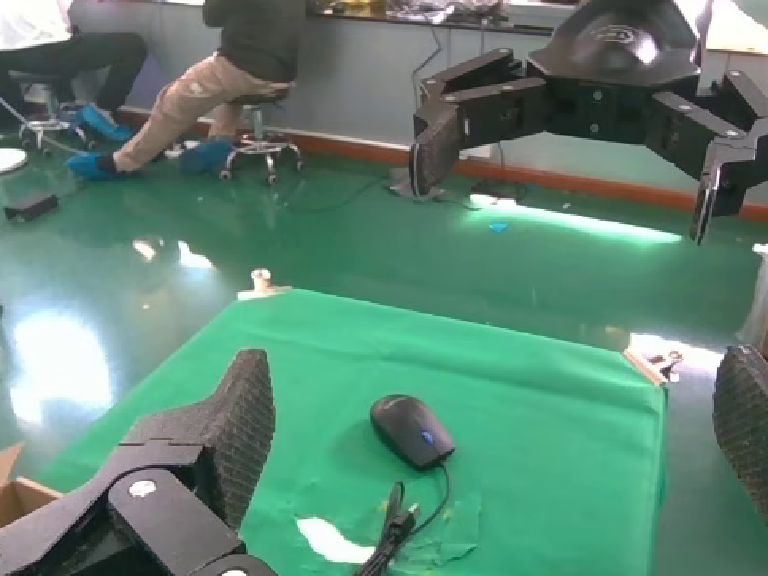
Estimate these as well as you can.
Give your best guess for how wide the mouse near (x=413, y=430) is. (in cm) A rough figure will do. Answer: approx. 6 cm
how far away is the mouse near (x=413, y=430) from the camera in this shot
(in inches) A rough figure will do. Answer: approx. 28 in
